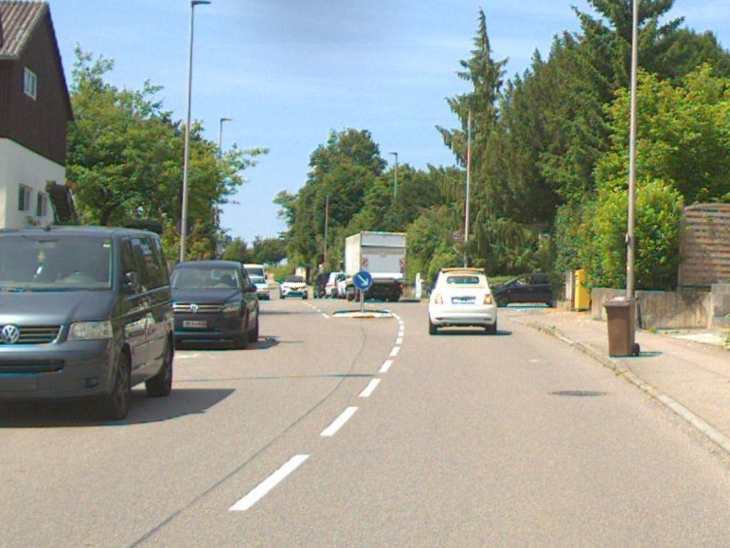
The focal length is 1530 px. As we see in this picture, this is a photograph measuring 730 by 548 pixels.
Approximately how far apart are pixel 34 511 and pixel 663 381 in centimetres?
1156

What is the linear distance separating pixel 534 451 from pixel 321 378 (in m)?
9.43

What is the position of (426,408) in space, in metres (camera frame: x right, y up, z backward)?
(0.69, -1.42, -17.14)

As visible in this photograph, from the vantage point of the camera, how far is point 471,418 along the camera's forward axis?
52.0 feet

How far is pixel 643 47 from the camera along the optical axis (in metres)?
50.2

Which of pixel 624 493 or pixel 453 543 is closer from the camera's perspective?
pixel 453 543

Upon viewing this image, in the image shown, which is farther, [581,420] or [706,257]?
[706,257]

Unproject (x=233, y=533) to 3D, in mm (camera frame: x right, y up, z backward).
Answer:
(-754, -1437, -9120)

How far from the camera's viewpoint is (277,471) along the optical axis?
39.1 ft

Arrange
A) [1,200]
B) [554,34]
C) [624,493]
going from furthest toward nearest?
[554,34], [1,200], [624,493]

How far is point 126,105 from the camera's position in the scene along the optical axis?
54.9 m

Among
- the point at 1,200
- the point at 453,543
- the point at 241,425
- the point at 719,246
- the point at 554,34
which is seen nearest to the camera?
the point at 453,543

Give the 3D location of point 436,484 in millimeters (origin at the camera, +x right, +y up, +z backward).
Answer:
(513, -1443, -11085)

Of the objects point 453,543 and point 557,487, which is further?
point 557,487

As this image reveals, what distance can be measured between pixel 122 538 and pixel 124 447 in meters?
4.75

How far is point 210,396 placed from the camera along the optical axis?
1912 centimetres

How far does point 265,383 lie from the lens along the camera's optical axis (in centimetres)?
2130

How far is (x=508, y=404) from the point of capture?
688 inches

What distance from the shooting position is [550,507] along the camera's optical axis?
32.3ft

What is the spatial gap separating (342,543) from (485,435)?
5.76 metres

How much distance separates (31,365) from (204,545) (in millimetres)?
7218

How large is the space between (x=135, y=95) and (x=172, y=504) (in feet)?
148

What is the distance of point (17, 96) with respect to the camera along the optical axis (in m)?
44.7
